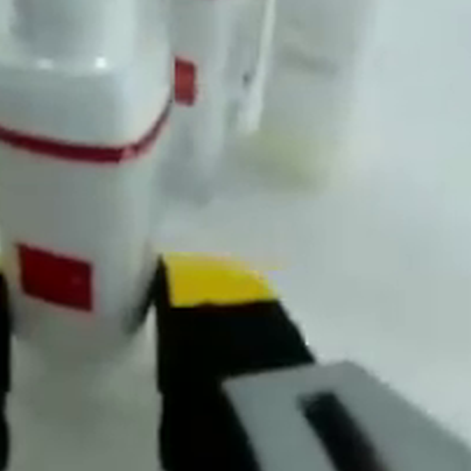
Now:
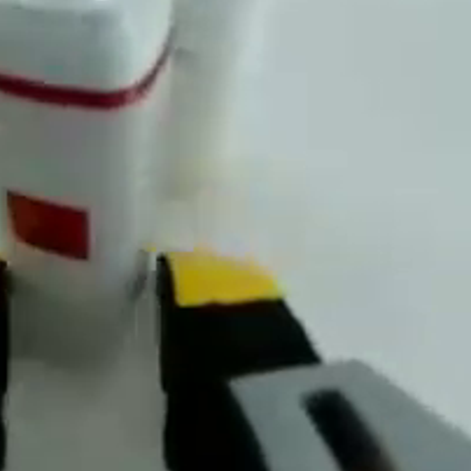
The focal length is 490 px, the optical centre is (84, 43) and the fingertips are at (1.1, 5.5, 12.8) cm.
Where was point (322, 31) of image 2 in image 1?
[415, 59]
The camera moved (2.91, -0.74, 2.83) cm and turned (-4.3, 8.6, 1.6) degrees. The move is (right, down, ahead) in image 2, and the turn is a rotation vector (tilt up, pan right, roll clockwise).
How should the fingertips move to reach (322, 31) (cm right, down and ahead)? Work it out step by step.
Match in image 1: (415, 59)
Lens distortion: too large to triangulate
Estimated depth ≈ 23.8 cm
Right of the camera ≈ 12.6 cm
Down from the camera ≈ -0.6 cm
Offset = (right, down, depth) - fingertips = (12.6, -0.6, 23.8) - (1.1, 5.5, 12.8) = (11.5, -6.1, 11.0) cm
Between the fingers? no
